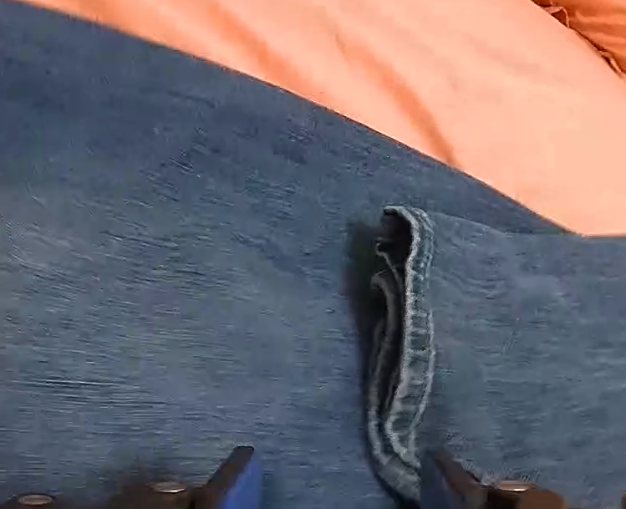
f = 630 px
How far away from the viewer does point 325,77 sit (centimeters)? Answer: 31 centimeters.
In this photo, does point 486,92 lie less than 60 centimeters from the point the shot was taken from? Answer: Yes.
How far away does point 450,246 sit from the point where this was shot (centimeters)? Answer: 27 centimeters.
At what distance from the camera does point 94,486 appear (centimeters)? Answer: 15 centimeters.
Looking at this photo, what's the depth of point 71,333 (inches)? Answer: 7 inches.
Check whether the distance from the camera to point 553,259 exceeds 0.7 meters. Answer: No.
